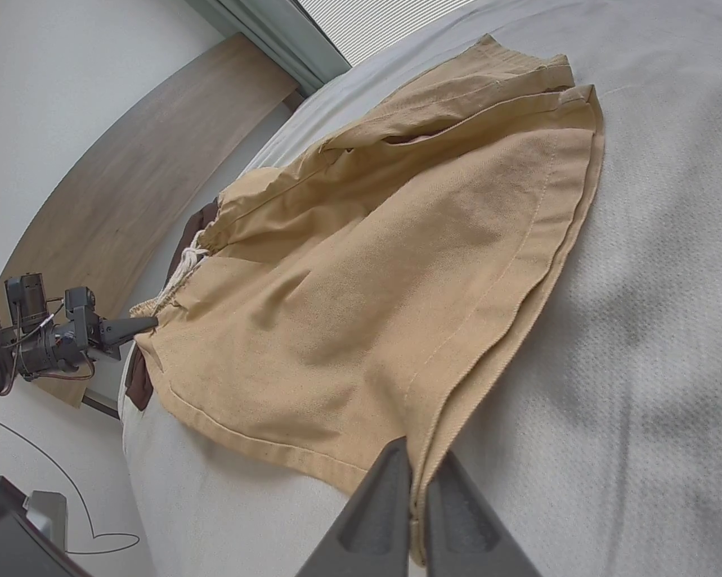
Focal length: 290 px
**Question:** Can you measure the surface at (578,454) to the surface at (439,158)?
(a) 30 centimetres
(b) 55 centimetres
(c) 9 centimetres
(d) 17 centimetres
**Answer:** (d) 17 centimetres

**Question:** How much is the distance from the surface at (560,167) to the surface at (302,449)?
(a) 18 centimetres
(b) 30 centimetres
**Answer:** (a) 18 centimetres

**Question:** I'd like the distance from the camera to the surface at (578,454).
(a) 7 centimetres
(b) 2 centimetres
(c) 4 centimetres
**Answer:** (a) 7 centimetres

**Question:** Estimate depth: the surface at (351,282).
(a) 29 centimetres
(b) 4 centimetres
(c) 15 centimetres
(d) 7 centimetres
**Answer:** (c) 15 centimetres

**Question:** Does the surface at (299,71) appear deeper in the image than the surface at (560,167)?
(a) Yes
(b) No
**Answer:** (a) Yes

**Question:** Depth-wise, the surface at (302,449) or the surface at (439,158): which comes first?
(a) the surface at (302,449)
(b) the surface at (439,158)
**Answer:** (a) the surface at (302,449)

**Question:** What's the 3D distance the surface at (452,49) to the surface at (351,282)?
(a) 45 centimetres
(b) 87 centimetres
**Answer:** (a) 45 centimetres

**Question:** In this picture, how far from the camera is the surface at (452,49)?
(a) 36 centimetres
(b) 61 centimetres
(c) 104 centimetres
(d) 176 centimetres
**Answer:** (a) 36 centimetres

